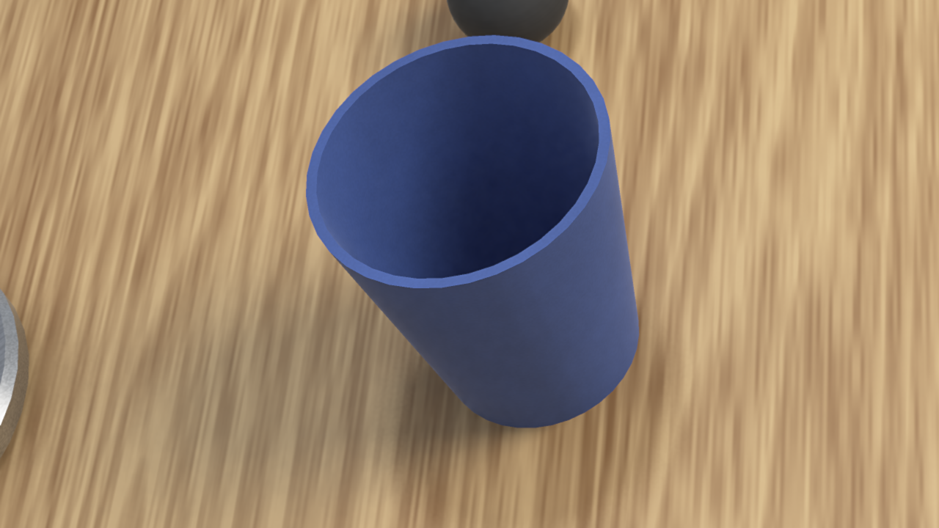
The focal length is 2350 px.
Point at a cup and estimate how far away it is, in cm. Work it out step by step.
Pixel: (473, 200)
Opposite edges: (378, 72), (632, 360)
Size in pixels = sqrt((632 - 378)^2 + (360 - 72)^2) = 384 px
Physical size: about 11.2 cm
Depth = focal length * physical size / size in pixels = 2350 * 11.2 / 384 = 68.5 cm
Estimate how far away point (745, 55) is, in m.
0.737
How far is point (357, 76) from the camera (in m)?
0.779
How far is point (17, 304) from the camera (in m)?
0.762
